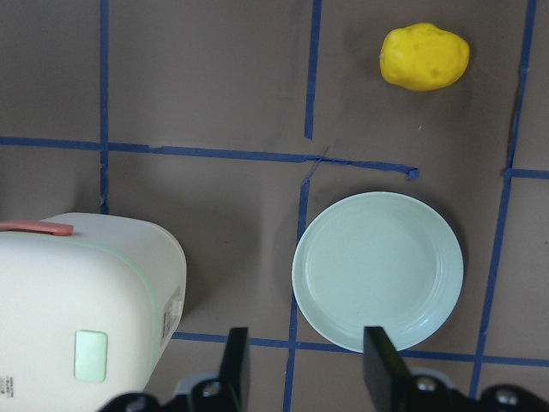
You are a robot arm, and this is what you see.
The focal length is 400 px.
Taking the surface at x=101, y=334 as the reference, the surface at x=326, y=125 is farther away by 14.8 cm.
From where the picture was taken, the surface at x=33, y=347 is about 32.5 cm away.
The surface at x=285, y=167 sits 48.0 cm from the camera.
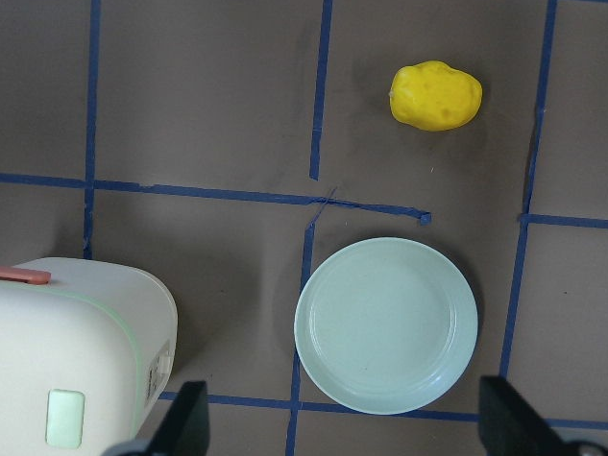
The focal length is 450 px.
From where the picture was taken, the surface at x=28, y=149 is about 49.0 cm away.
The surface at x=305, y=25 sits 47.3 cm from the camera.
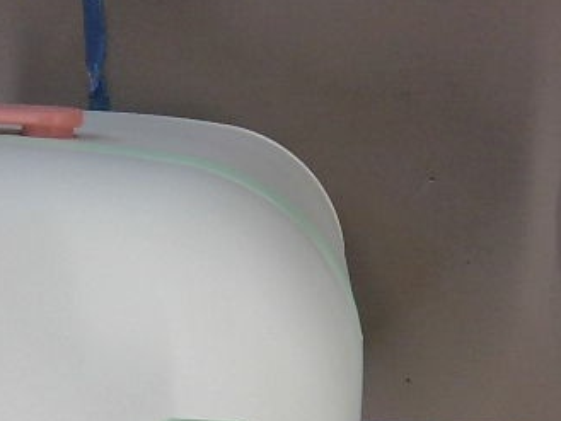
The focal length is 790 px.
From where the picture was taken, the surface at x=299, y=237 is about 20.8 cm away.
The surface at x=0, y=67 sits 36.8 cm from the camera.
